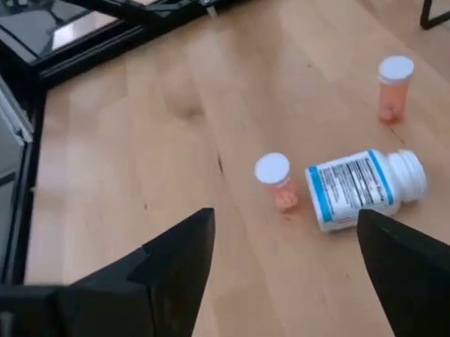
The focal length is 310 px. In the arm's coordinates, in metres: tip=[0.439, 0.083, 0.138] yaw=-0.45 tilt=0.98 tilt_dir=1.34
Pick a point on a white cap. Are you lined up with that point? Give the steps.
White cap: at (273, 167)
Where the gripper would land if lowered vertically: (336, 297)
Gap right in the picture ≈ -0.028 m
Gap up in the picture ≈ 0.082 m
Picture right, in the arm's axes = (cos(yaw), sin(yaw)) = (cos(-0.45), sin(-0.45)) = (0.900, -0.435)
Picture up, in the arm's axes = (-sin(yaw), cos(yaw)) = (0.435, 0.900)
Move = gap right * picture right + gap up * picture up = -0.028 * (0.900, -0.435) + 0.082 * (0.435, 0.900) = (0.010, 0.086) m
New position = tip + move = (0.439, 0.083) + (0.010, 0.086) = (0.449, 0.169) m
Distance to move = sqrt(0.010^2 + 0.086^2) = 0.087 m
Lined up (within 0.02 m)? 0.087 >= 0.02, so no
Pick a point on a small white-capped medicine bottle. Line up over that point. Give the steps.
Small white-capped medicine bottle: at (370, 181)
Where the gripper would land if lowered vertically: (336, 297)
Gap right in the picture ≈ 0.039 m
Gap up in the picture ≈ 0.072 m
Picture right, in the arm's axes = (cos(yaw), sin(yaw)) = (cos(-0.45), sin(-0.45)) = (0.900, -0.435)
Picture up, in the arm's axes = (-sin(yaw), cos(yaw)) = (0.435, 0.900)
Move = gap right * picture right + gap up * picture up = 0.039 * (0.900, -0.435) + 0.072 * (0.435, 0.900) = (0.066, 0.048) m
New position = tip + move = (0.439, 0.083) + (0.066, 0.048) = (0.505, 0.131) m
Distance to move = sqrt(0.066^2 + 0.048^2) = 0.082 m
Already lined up (within 0.02 m)? 0.082 >= 0.02, so no
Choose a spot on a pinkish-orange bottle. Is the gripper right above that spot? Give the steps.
Pinkish-orange bottle: at (396, 68)
Where the gripper would land if lowered vertically: (336, 297)
Gap right in the picture ≈ 0.075 m
Gap up in the picture ≈ 0.157 m
Picture right, in the arm's axes = (cos(yaw), sin(yaw)) = (cos(-0.45), sin(-0.45)) = (0.900, -0.435)
Picture up, in the arm's axes = (-sin(yaw), cos(yaw)) = (0.435, 0.900)
Move = gap right * picture right + gap up * picture up = 0.075 * (0.900, -0.435) + 0.157 * (0.435, 0.900) = (0.136, 0.109) m
New position = tip + move = (0.439, 0.083) + (0.136, 0.109) = (0.575, 0.192) m
Distance to move = sqrt(0.136^2 + 0.109^2) = 0.174 m
Lined up (within 0.02 m)? 0.174 >= 0.02, so no
